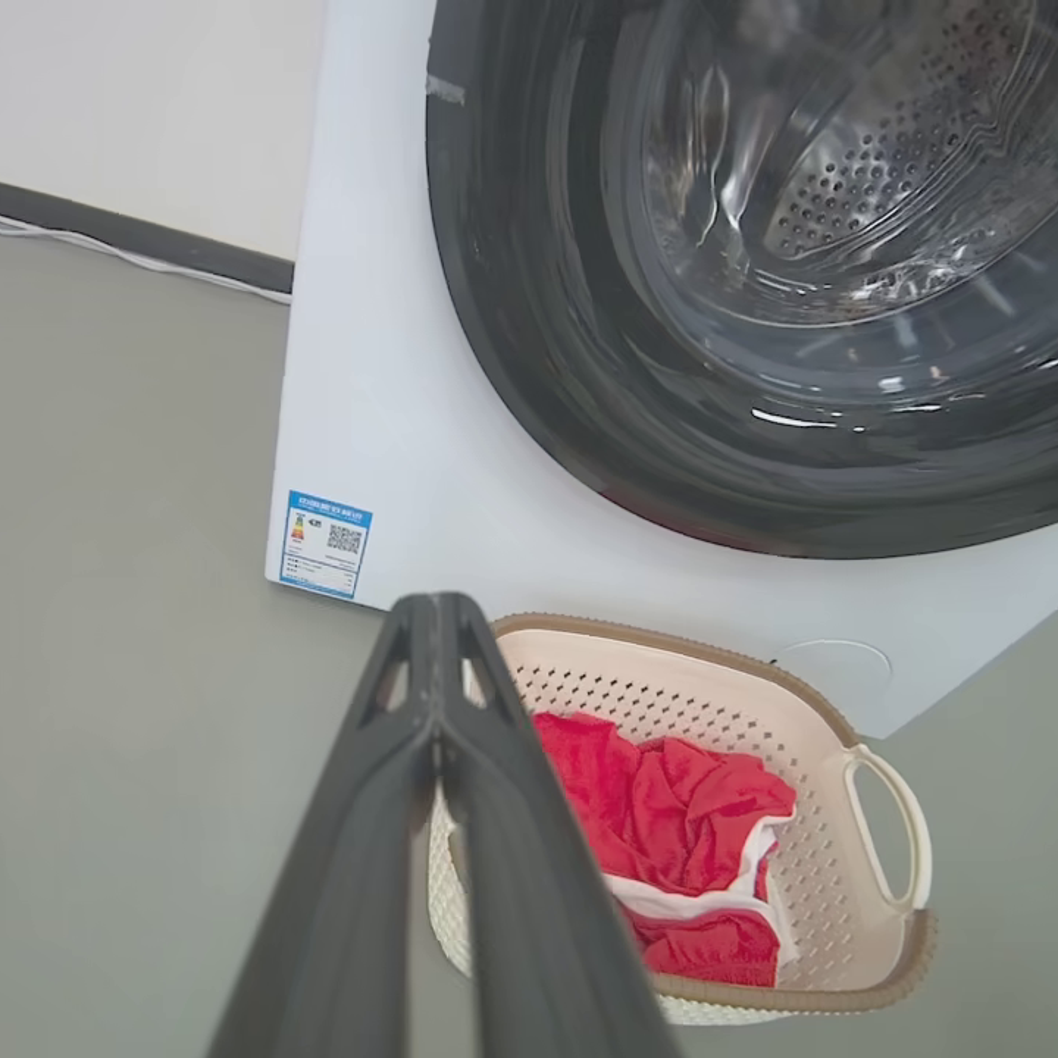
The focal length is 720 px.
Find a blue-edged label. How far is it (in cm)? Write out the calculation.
Pixel: (326, 526)
Endpoints: (285, 536), (362, 555)
Size in pixels = sqrt((362 - 285)**2 + (555 - 536)**2) = 79 px
Actual size ~ 6.5 cm
Depth = focal length * actual size / size in pixels = 720 * 6.5 / 79 = 59.2 cm
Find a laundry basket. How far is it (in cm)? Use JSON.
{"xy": [666, 685], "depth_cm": 54.7}
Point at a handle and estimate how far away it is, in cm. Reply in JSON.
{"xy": [863, 758], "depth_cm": 48.6}
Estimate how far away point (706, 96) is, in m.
0.368
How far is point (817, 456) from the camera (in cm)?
44.2
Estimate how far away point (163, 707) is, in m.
0.552
